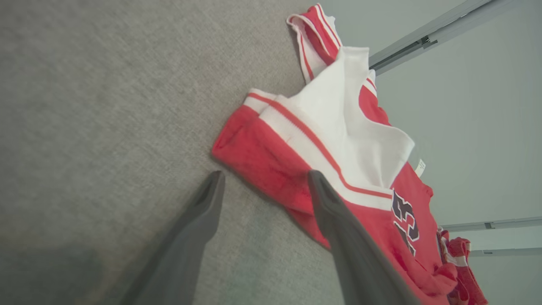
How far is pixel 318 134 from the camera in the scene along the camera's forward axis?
0.11 metres

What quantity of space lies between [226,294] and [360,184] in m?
0.12

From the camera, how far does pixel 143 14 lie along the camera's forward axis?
0.315 ft

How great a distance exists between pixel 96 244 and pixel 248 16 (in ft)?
0.53

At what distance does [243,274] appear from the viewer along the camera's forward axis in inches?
3.73

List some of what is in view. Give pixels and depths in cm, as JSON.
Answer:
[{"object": "red hem", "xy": [262, 165], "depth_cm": 10.4}]

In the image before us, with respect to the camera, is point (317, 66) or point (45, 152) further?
point (317, 66)

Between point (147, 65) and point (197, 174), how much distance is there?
0.05m

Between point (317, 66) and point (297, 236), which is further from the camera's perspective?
point (317, 66)

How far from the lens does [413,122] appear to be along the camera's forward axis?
28.08 inches

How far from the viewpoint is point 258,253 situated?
0.10 metres

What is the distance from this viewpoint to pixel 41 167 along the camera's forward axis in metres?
0.06

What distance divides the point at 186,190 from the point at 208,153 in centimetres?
2.0

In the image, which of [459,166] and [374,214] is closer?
[374,214]

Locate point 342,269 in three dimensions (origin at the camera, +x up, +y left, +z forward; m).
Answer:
(-0.040, -0.024, 0.067)

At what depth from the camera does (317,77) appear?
13.4 centimetres

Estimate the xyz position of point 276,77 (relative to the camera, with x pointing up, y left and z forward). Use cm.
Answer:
(5.1, -0.5, 15.5)

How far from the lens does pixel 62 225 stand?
2.39 inches
